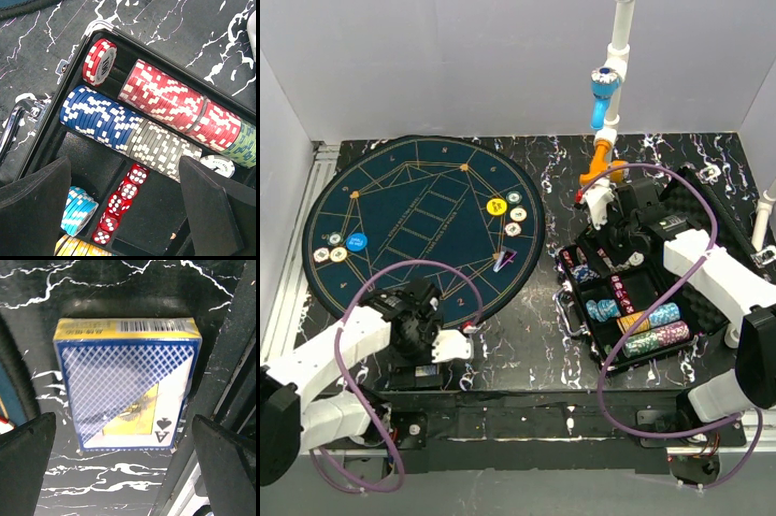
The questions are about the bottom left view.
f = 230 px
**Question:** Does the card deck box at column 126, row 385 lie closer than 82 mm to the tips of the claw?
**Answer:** Yes

